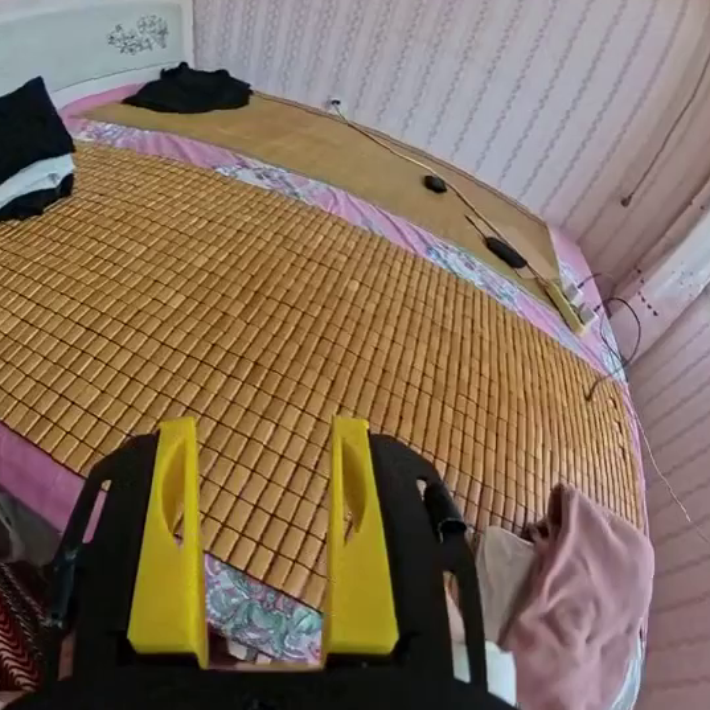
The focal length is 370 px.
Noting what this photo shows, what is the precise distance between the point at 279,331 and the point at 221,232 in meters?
0.31

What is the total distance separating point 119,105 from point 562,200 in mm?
2043

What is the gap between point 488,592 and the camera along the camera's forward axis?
0.43 meters

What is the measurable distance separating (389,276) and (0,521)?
111.5 cm

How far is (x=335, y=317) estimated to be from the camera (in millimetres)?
702

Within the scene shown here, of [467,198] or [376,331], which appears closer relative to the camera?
[376,331]

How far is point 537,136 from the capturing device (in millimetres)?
1541

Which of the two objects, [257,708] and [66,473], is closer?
[257,708]

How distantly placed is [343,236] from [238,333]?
1.437ft

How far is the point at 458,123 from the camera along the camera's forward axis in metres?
1.62

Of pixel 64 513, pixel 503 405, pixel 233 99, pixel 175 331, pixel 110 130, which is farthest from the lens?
pixel 233 99

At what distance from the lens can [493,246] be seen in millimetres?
1196

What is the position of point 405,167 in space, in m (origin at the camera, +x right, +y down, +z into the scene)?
(0.231, -0.763, 1.452)

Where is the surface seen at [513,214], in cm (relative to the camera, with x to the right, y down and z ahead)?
(72.5, -63.2, 158.3)

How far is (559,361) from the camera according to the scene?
93.4cm

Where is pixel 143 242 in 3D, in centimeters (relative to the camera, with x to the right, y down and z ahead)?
(-41.5, -24.5, 66.2)

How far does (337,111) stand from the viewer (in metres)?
1.72

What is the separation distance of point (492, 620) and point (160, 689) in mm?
516

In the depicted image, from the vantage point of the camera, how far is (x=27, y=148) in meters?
0.53

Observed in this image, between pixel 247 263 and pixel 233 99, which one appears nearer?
pixel 247 263

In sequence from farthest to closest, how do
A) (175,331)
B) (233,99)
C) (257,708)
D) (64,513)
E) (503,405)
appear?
(233,99)
(503,405)
(175,331)
(64,513)
(257,708)

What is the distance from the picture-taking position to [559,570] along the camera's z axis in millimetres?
411

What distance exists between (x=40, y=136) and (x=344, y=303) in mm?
773
